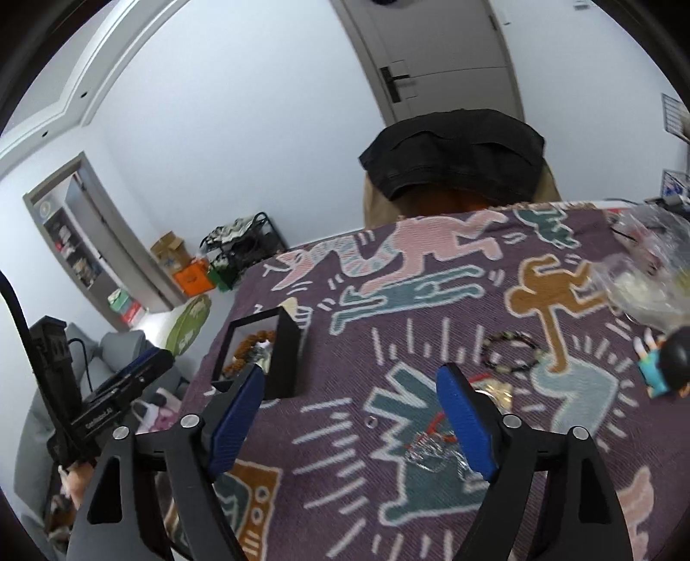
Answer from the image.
How far away from the viewer does the surface at [443, 427] sit? A rough figure will do. 0.2m
How far does the surface at [386, 185] lie from the point of view of this shot? A rough figure will do. 0.6m
From where the camera is, is the surface at [186, 348] the more distant one compared to the surface at [307, 148]? Yes or no? yes
From the camera's point of view, is the surface at [166, 329] more than 3m away? Yes or no? no
Length of the straight line joining the surface at [443, 427] and the surface at [307, 148]? A rough figure will do. 1.7m
Estimate depth: the surface at [211, 299]. A rough figure will do. 2.3m
How far do you reckon the surface at [186, 348] is from the surface at [531, 257]? A rough figure will do. 2.3m
